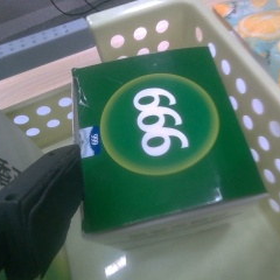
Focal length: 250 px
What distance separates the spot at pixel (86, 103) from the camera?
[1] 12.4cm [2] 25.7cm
[1]
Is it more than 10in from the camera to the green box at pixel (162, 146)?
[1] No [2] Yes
[1]
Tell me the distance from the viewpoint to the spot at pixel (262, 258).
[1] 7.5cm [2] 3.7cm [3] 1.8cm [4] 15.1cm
[4]
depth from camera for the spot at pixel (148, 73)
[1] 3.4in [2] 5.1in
[2]
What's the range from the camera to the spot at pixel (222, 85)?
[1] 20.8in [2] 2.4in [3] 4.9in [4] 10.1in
[3]
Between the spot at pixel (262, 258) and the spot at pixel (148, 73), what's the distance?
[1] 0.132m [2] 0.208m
[1]
